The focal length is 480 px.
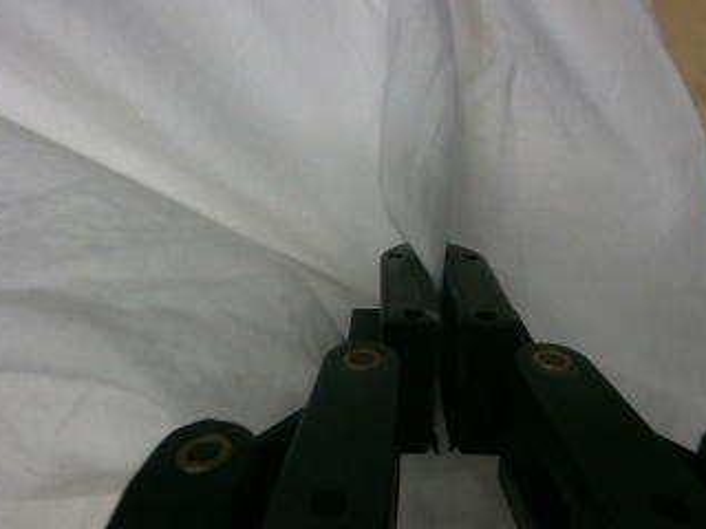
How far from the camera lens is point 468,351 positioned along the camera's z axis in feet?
0.255

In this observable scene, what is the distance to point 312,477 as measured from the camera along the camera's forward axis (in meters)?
0.052

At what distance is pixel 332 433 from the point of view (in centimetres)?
5.9

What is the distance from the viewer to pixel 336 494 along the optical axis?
2.01 inches

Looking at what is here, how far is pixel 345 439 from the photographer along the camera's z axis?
5.8 centimetres
